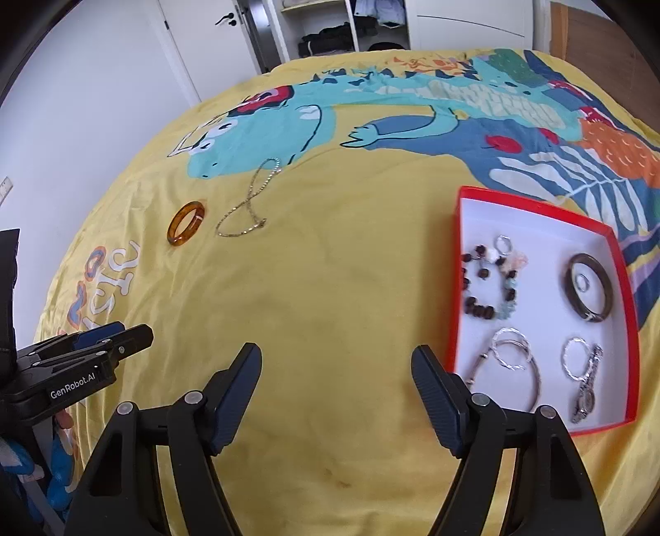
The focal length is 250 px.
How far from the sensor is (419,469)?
134mm

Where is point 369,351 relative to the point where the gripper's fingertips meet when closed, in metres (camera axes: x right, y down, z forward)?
(0.025, 0.017, 0.059)

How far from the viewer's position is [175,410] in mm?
62

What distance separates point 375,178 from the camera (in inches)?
11.03

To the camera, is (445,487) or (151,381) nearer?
(445,487)

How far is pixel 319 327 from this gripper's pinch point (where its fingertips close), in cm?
7.8

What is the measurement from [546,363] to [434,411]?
15.8 centimetres

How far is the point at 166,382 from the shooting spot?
203 millimetres

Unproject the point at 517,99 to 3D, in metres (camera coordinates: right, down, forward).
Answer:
(0.439, -0.438, 0.371)

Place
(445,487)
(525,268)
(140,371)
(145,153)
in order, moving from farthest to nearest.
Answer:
1. (145,153)
2. (140,371)
3. (525,268)
4. (445,487)

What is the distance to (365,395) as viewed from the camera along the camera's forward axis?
17.2 cm

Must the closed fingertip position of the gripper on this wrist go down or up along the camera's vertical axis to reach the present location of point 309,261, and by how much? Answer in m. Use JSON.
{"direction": "up", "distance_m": 0.055}

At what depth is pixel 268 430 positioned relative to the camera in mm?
171

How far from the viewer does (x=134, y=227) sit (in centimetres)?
34.7

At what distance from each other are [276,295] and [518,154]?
380 millimetres

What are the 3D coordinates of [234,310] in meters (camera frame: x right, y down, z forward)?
(-0.098, 0.028, 0.232)

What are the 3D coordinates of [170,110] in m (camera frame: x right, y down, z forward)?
(-1.372, -1.423, 1.426)

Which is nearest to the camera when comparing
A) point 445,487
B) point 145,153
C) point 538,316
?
point 445,487

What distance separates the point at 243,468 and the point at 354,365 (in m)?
0.13

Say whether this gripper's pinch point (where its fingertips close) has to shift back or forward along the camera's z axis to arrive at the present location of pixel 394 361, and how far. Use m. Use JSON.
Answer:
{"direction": "forward", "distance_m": 0.051}

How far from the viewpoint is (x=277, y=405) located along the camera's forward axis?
0.592 ft

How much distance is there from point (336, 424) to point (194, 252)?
0.849 feet

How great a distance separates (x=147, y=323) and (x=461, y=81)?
0.80 metres

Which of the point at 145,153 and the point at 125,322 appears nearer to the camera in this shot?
the point at 125,322

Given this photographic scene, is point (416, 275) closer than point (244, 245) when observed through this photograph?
Yes

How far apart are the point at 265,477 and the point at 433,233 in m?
0.26

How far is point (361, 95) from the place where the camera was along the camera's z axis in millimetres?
432
